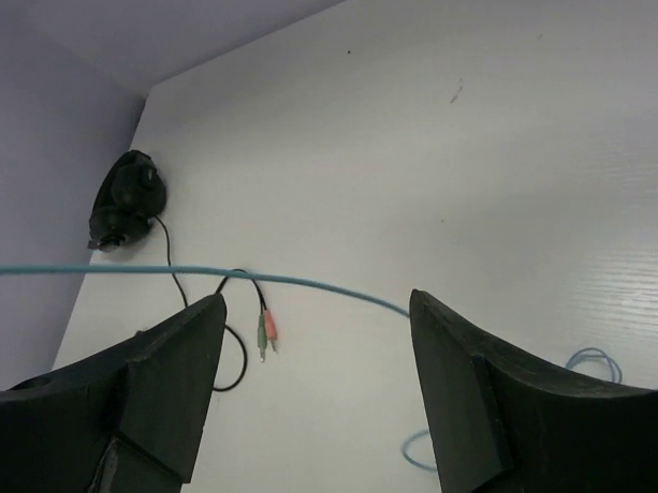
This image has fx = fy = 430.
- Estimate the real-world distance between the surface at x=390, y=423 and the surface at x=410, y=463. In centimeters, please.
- approximately 3.1 cm
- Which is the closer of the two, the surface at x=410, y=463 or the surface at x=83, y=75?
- the surface at x=410, y=463
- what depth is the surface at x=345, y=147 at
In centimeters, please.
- approximately 44.9 cm
